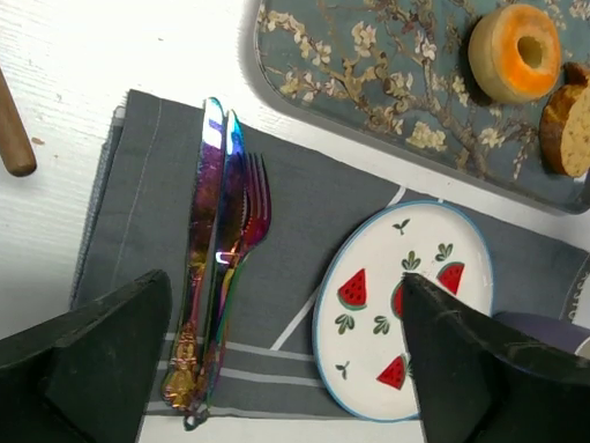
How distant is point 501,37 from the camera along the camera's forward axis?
380mm

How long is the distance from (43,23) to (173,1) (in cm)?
8.1

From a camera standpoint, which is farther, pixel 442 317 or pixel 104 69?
pixel 104 69

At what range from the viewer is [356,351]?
39.8 cm

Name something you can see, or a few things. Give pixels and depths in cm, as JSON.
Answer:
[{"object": "watermelon plate", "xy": [383, 296], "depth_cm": 40.4}]

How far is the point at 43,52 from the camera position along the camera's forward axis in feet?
0.895

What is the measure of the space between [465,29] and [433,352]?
38.5 cm

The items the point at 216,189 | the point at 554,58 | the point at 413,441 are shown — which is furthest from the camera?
the point at 413,441

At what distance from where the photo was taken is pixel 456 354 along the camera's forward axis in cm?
9.1

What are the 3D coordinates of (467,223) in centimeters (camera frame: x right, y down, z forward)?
(16.3, 0.2, 42.5)

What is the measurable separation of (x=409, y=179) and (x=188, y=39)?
0.720 feet

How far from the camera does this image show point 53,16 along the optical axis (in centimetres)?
27.3

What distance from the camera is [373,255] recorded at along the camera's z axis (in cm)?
39.2

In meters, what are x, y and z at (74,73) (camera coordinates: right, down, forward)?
(-0.136, -0.091, 0.281)

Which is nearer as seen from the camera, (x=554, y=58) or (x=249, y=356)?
(x=249, y=356)

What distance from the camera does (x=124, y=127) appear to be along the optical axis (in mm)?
290

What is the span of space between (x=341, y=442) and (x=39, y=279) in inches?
11.61

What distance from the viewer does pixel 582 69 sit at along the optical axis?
1.522ft
